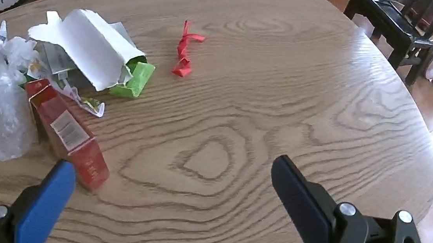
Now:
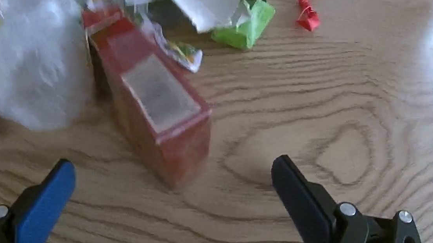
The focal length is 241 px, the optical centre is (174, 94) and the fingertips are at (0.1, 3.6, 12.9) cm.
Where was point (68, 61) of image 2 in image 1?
[19, 116]
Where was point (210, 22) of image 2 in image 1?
[106, 83]
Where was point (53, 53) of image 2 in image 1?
[9, 111]
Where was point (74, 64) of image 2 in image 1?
[23, 117]
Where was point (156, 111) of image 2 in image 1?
[68, 141]
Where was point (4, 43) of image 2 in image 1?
out of view
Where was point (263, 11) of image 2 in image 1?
[144, 69]
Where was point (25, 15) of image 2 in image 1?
out of view
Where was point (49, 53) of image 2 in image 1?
[7, 111]
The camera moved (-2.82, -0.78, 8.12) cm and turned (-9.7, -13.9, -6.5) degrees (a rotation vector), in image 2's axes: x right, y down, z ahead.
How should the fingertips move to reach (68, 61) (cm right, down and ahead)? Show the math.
Same point in image 1: (19, 116)
Lens distortion: too large to triangulate
Depth: about 13.0 cm
Right of the camera: about -6.2 cm
Down from the camera: about -1.9 cm
Offset = (right, down, depth) - fingertips = (-6.2, -1.9, 13.0) - (0.1, 3.6, 12.9) = (-6.3, -5.5, 0.1) cm
Would the fingertips close on that exact spot? no
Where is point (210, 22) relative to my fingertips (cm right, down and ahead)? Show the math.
Same point in image 1: (106, 83)
Lens distortion: too large to triangulate
Depth: about 13.9 cm
Right of the camera: about 2.2 cm
Down from the camera: about -4.3 cm
Offset = (right, down, depth) - fingertips = (2.2, -4.3, 13.9) - (0.1, 3.6, 12.9) = (2.1, -7.9, 1.0) cm
Would the fingertips close on that exact spot? no
